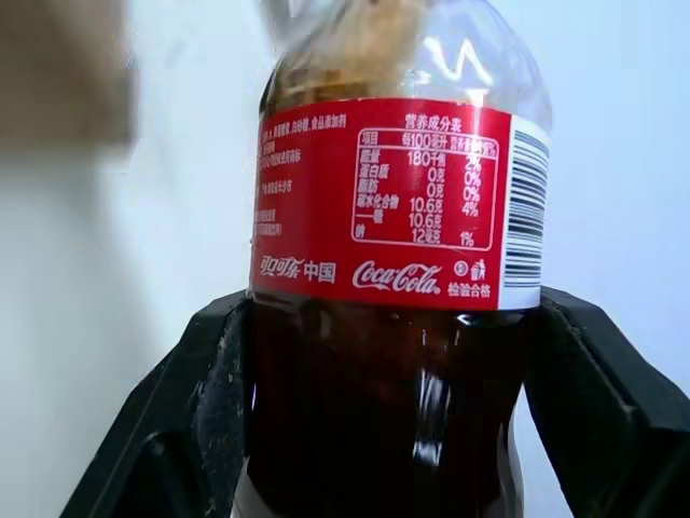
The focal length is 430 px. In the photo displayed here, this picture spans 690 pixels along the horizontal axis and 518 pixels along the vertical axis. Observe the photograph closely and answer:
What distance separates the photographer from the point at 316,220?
0.07 meters

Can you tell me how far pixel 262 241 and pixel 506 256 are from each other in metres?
0.04

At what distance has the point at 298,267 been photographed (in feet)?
0.23

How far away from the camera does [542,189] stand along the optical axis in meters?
0.08

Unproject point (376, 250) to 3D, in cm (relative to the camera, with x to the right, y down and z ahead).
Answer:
(0.6, -0.1, 6.5)

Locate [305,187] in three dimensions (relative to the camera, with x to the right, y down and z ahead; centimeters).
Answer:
(-0.6, -1.2, 7.0)

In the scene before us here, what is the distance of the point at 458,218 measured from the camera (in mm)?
66

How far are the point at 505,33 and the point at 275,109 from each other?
0.04m

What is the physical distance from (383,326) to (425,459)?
24 millimetres

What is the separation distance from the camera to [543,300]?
0.265 feet

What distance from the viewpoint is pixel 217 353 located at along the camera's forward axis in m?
0.07

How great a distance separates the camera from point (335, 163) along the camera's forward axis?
6.8 cm

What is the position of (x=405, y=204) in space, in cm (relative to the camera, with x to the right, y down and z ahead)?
(1.0, -0.8, 6.5)

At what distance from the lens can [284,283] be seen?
0.07 meters

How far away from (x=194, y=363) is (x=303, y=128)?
4.2 cm

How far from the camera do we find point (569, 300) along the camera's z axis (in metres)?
0.08

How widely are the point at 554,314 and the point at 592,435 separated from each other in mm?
20
